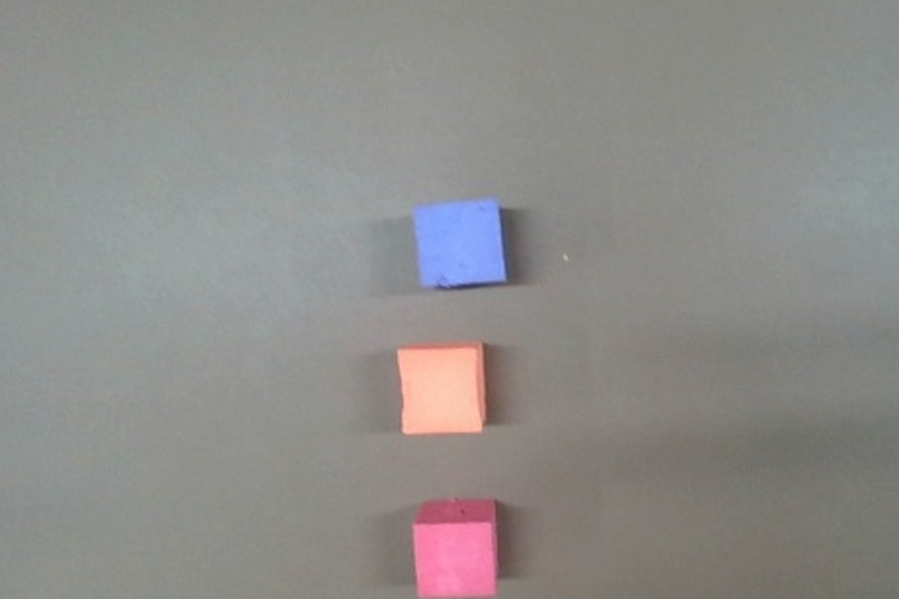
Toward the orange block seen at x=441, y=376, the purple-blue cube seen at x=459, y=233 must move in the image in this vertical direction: down.
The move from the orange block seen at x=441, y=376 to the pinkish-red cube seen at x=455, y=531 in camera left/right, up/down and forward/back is 0.4 in to the right, 4.6 in down and 0.5 in forward.
